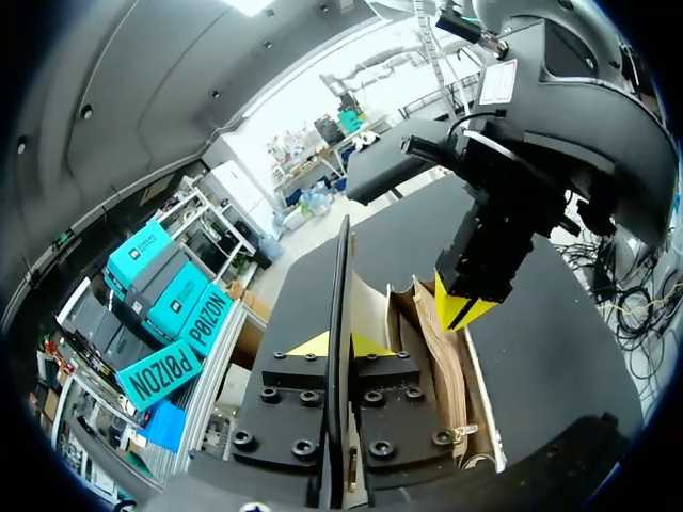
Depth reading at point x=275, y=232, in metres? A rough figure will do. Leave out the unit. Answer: 4.4
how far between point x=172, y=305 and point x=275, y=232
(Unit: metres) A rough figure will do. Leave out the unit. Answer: 3.8
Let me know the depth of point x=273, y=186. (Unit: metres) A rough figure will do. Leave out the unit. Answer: 4.9
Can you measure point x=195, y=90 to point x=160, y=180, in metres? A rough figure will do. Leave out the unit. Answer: 1.9
